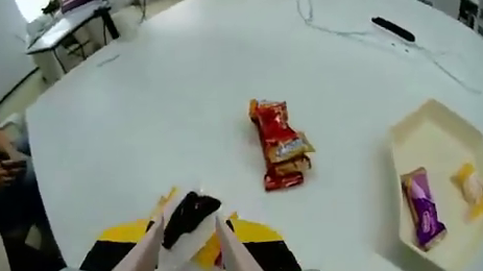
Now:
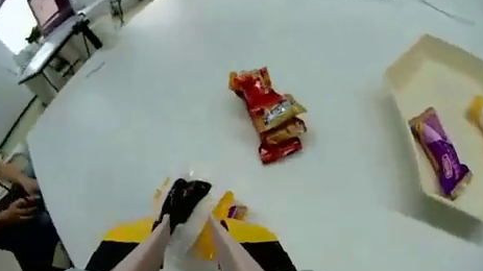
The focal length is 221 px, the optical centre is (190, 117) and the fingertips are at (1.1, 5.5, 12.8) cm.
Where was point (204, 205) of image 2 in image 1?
[211, 219]
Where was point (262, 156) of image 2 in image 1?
[266, 184]
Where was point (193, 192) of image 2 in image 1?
[203, 206]
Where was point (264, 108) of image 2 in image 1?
[278, 141]
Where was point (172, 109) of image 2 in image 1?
[185, 121]
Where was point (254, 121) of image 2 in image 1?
[265, 150]
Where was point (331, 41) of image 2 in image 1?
[346, 86]
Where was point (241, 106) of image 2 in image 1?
[253, 133]
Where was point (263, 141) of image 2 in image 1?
[270, 169]
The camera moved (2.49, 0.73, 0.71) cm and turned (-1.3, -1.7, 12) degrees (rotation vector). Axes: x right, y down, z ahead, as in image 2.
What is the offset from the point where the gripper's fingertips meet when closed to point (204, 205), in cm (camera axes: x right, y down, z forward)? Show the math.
In image 1: (211, 219)
Lens distortion: too large to triangulate
Depth by eye: about 14.1 cm
Right of the camera: about 0.9 cm
Down from the camera: about 5.9 cm
From the fingertips = (right, down, depth) - fingertips = (0.9, 5.9, 14.1) - (1.1, 5.5, 12.8) = (-0.2, 0.4, 1.3) cm
Between the fingers? maybe
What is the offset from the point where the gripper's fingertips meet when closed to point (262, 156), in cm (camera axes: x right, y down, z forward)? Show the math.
In image 1: (266, 184)
Lens distortion: too large to triangulate
Depth by eye: about 17.9 cm
Right of the camera: about 6.1 cm
Down from the camera: about 3.3 cm
From the fingertips = (right, down, depth) - fingertips = (6.1, 3.3, 17.9) - (1.1, 5.5, 12.8) = (5.0, -2.2, 5.1) cm
Between the fingers? no
